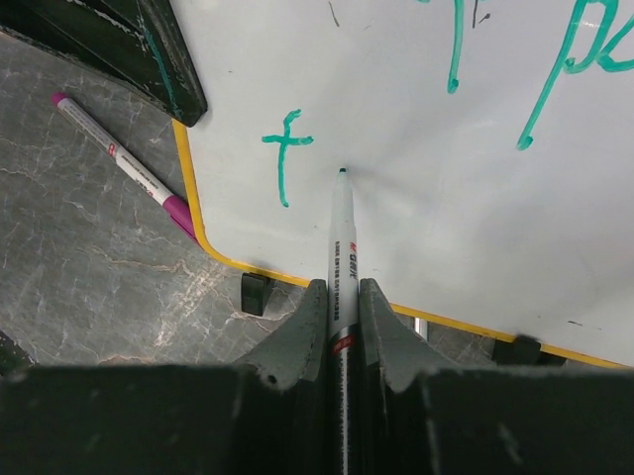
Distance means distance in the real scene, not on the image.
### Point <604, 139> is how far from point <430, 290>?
102 mm

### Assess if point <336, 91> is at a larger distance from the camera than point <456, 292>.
nope

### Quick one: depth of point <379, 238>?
194 mm

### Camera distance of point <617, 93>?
125 mm

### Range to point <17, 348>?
295 mm

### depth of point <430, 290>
209 mm

